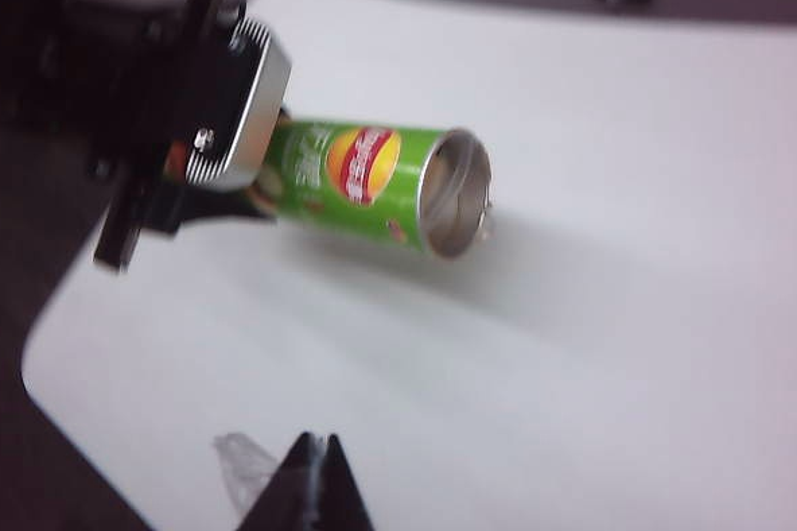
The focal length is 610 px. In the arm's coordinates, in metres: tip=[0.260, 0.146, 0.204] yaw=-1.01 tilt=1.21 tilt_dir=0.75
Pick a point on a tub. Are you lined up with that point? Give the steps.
Tub: at (369, 183)
Going straight down, the gripper lands: below the picture
Error right in the picture ~ -0.057 m
Error up in the picture ~ 0.153 m
Picture right, in the arm's axes = (cos(yaw), sin(yaw)) = (cos(-1.01), sin(-1.01)) = (0.532, -0.847)
Picture up, in the arm's axes = (-sin(yaw), cos(yaw)) = (0.847, 0.532)
Move = error right * picture right + error up * picture up = -0.057 * (0.532, -0.847) + 0.153 * (0.847, 0.532) = (0.099, 0.130) m
Goal = tip + move = (0.260, 0.146) + (0.099, 0.130) = (0.359, 0.276) m
Length of the move = sqrt(0.099**2 + 0.130**2) = 0.163 m
Lined up (within 0.02 m)? 0.163 >= 0.02, so no
